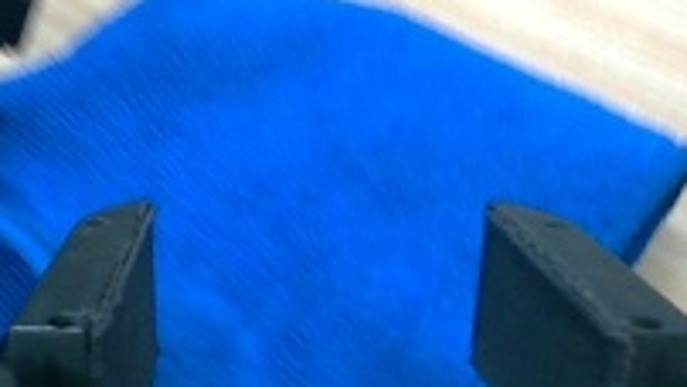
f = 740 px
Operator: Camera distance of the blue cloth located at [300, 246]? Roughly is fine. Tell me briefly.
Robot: I'd estimate 15 centimeters.
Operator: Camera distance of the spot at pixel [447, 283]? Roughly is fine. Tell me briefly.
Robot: I'd estimate 13 centimeters.
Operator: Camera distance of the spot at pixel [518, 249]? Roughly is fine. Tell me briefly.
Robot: I'd estimate 9 centimeters.
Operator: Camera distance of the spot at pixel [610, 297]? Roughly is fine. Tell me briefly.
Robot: I'd estimate 8 centimeters.
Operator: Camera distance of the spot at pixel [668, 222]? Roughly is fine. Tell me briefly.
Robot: I'd estimate 17 centimeters.
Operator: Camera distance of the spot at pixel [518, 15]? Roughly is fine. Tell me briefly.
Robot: I'd estimate 22 centimeters.
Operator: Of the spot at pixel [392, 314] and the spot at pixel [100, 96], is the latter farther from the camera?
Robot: yes
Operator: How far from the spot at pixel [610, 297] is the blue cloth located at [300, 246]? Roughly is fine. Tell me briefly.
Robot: Best guess: 8 centimeters.
